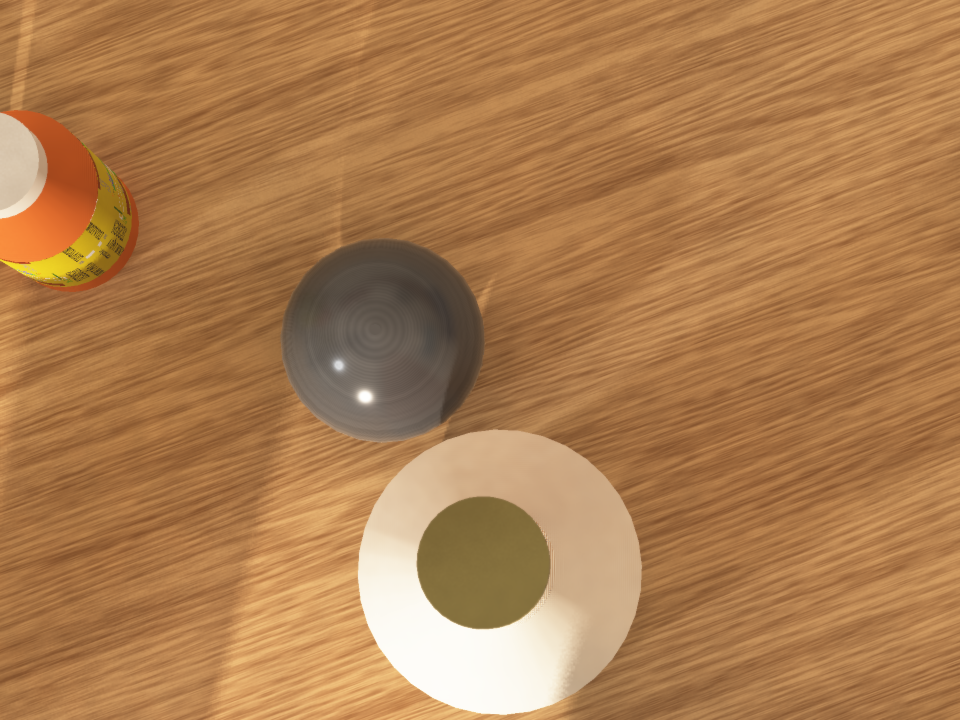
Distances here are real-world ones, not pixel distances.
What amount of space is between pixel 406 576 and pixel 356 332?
17.6cm

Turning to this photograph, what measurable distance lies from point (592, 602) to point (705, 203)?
256 mm

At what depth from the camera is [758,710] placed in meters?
0.903

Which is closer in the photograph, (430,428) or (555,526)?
(555,526)

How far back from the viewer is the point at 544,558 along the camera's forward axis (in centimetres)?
61.1

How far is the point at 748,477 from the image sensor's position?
2.988 feet

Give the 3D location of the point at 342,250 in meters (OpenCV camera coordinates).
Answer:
(-0.044, -0.035, 0.876)

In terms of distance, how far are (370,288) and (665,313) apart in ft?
0.375

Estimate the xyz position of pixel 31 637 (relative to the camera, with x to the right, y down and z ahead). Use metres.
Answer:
(-0.151, 0.094, 0.915)

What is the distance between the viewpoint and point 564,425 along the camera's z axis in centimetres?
91.5

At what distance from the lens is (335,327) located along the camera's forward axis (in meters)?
0.856

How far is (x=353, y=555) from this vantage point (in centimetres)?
91.4

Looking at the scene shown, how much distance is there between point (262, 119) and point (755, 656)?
24.7 cm

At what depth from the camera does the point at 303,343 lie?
0.864m

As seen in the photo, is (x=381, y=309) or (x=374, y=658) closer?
(x=381, y=309)

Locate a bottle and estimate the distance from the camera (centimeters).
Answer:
(499,572), 61.1 centimeters

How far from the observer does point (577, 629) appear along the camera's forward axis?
69.5 centimetres

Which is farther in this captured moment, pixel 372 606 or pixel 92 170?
pixel 92 170
